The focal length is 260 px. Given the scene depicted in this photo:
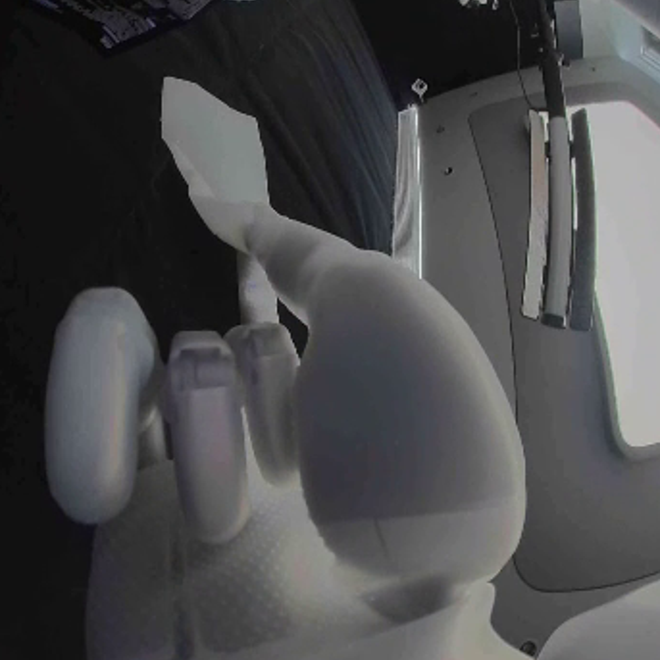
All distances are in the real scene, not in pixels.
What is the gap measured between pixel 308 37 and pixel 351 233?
2.984ft

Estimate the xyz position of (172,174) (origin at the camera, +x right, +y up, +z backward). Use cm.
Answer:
(-37.5, 29.5, -49.7)

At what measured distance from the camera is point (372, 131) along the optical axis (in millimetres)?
1701

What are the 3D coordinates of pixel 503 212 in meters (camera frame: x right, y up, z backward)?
(1.136, 0.585, -1.404)

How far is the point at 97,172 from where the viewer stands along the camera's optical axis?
344 mm

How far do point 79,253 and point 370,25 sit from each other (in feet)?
9.198

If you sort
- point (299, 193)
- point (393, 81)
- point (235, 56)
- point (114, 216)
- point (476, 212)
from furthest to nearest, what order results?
1. point (393, 81)
2. point (476, 212)
3. point (299, 193)
4. point (235, 56)
5. point (114, 216)

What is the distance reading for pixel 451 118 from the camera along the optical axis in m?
1.979

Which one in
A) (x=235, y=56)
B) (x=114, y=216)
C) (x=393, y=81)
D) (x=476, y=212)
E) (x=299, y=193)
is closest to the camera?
(x=114, y=216)

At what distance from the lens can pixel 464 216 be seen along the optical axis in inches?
62.24

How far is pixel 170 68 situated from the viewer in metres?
0.457

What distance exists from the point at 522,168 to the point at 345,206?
1.333 metres

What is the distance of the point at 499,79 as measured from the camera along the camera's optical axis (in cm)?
175.8

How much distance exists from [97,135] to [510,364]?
66.00 inches

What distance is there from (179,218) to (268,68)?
0.670 meters

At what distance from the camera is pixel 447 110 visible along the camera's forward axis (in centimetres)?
203.5

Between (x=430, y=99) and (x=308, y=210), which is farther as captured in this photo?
(x=430, y=99)

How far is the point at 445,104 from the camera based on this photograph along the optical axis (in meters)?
2.088

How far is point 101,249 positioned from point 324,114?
1159 millimetres

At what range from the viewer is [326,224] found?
3.739ft

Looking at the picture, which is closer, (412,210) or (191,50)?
(191,50)

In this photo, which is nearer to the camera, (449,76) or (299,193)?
(299,193)

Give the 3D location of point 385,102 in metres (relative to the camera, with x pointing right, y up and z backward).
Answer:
(0.570, 1.736, -2.082)
